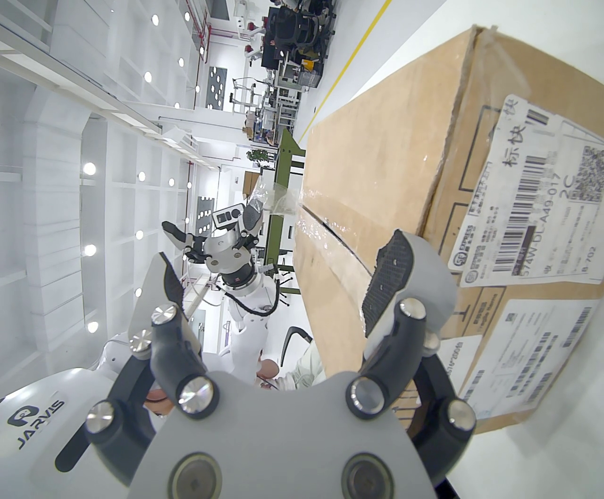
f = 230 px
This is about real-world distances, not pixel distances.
How far would I have to move to get from pixel (141, 25) to pixel (249, 78) in a straight line? Use a full sentence. Answer: From pixel (141, 25) to pixel (249, 78) it is 7.8 ft.
How far would I have to move to get from pixel (140, 359) to pixel (524, 159) in a straight line? Use a full sentence. Answer: From pixel (140, 359) to pixel (524, 159) it is 0.6 ft.
How far would I have to move to get from pixel (81, 339) to pixel (122, 277) in a straight line? Use a full sentence. Answer: From pixel (81, 339) to pixel (122, 277) it is 4.4 ft.
Are the camera and pixel (140, 359) more than 0.34 ft apart? Answer yes or no. Answer: no
closer to camera: pixel (524, 159) or pixel (122, 277)? Use a full sentence. Answer: For pixel (524, 159) versus pixel (122, 277), closer to the camera is pixel (524, 159).
